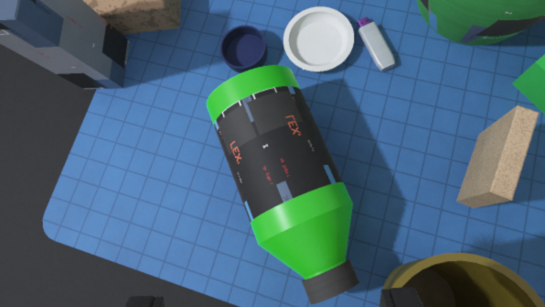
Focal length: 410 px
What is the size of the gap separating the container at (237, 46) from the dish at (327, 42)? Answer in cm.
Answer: about 1.2 centimetres
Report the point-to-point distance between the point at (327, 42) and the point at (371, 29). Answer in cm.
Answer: about 3.3 centimetres
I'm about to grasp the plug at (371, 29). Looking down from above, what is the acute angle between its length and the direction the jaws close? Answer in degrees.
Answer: about 69 deg
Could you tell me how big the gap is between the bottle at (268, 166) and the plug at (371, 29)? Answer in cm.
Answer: about 6.1 centimetres
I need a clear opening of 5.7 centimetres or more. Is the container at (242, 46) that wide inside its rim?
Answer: no
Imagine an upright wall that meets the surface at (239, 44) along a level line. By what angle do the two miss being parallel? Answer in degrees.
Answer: about 90 deg
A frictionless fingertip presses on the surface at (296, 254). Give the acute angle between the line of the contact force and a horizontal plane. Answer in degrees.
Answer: about 48 deg
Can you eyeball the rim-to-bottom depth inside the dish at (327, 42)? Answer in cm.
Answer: about 0.7 centimetres
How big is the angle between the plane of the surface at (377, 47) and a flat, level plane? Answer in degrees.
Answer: about 1 deg
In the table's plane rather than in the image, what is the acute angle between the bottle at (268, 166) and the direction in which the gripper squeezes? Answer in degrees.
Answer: about 69 deg
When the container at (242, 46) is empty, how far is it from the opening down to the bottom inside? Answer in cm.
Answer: about 1.1 centimetres
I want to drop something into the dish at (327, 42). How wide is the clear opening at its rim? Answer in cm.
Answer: about 4.3 centimetres
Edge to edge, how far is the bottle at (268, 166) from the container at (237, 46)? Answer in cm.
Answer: about 2.4 centimetres
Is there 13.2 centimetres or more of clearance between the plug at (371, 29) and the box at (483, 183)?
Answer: no
